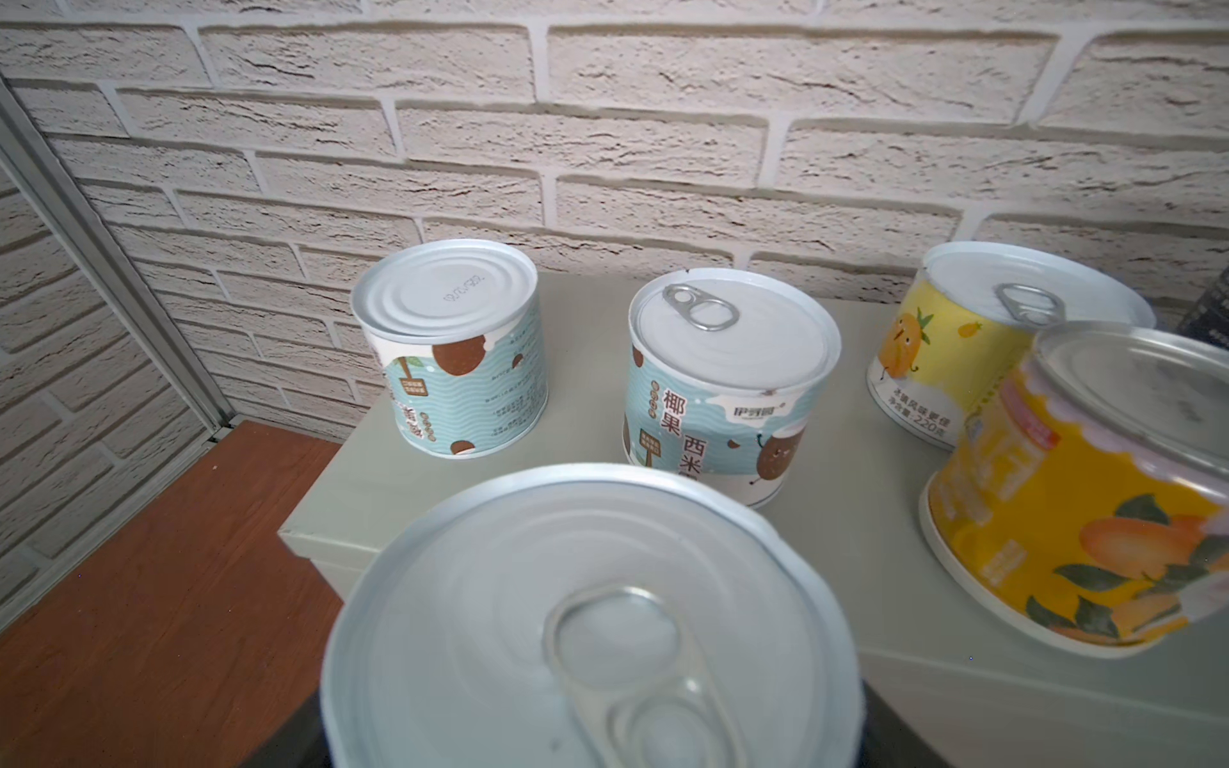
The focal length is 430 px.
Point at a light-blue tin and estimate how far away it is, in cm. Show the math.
Pixel: (445, 299)
Edge pixels: (426, 243), (503, 447)
Size in the image = sqrt((503 - 426)^2 + (447 - 243)^2) = 218 px
Real size: about 9.6 cm
Depth = focal length * real size / size in the image = 430 * 9.6 / 218 = 18.9 cm
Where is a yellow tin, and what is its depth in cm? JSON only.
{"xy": [1077, 497], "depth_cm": 11.4}
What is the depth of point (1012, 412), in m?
0.13
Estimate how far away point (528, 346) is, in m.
0.18
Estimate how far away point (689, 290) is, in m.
0.18
